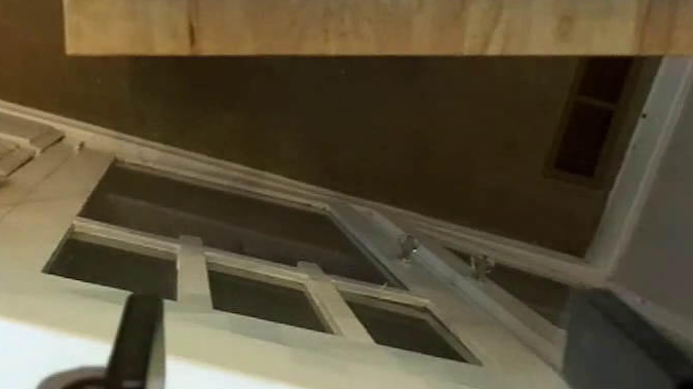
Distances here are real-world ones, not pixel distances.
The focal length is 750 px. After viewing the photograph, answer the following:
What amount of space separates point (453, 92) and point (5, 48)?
33.36 inches

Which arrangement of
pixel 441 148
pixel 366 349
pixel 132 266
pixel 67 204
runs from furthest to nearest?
1. pixel 441 148
2. pixel 67 204
3. pixel 132 266
4. pixel 366 349

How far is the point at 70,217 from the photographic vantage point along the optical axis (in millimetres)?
727

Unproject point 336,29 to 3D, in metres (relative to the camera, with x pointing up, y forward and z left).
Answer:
(0.132, 0.614, 0.010)

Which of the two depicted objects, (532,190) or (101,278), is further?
(532,190)

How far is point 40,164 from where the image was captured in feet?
3.123

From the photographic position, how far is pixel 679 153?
59.24 inches

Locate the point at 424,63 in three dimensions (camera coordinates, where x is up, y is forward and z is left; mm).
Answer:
(249, 1481, -142)

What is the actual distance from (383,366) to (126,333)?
39.4cm

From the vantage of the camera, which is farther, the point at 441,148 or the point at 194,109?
the point at 441,148

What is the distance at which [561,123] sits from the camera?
1566 millimetres

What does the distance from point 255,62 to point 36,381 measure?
1.079 metres

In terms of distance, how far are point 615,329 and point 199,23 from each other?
49.7 cm

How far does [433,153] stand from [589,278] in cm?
39.3

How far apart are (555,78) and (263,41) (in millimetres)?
1055

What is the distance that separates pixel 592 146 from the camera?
5.218ft

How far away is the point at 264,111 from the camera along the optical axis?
1.427 metres

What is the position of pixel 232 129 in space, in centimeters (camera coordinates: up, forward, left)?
(12.3, 142.0, 21.8)

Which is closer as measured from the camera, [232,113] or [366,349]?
[366,349]

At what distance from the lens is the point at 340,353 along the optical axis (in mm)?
516

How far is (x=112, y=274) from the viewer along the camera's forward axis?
1.965ft

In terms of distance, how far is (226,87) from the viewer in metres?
1.404

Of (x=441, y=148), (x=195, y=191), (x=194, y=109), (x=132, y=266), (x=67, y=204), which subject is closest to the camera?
(x=132, y=266)
